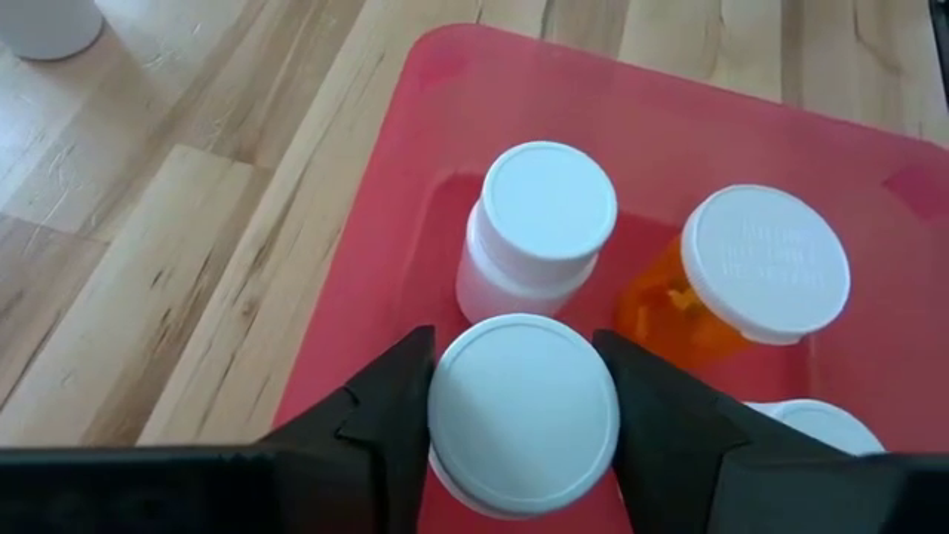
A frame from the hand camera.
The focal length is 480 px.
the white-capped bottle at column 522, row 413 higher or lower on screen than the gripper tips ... lower
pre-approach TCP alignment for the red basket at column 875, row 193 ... right: 0.133m / up: 0.023m
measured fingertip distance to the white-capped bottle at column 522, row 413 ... 0.024m
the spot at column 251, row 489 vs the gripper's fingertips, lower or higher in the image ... lower
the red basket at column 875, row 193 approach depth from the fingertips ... 0.074m
